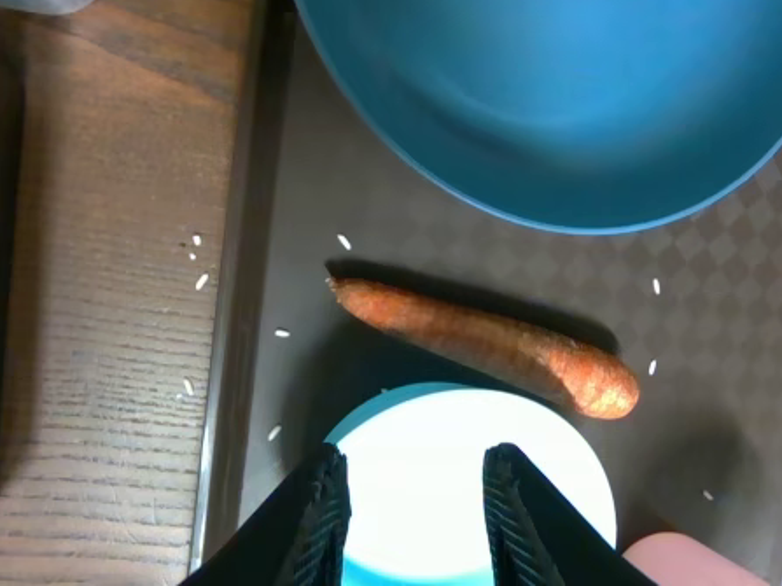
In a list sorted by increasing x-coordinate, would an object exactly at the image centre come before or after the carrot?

before

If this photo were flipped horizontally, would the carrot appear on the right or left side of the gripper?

left

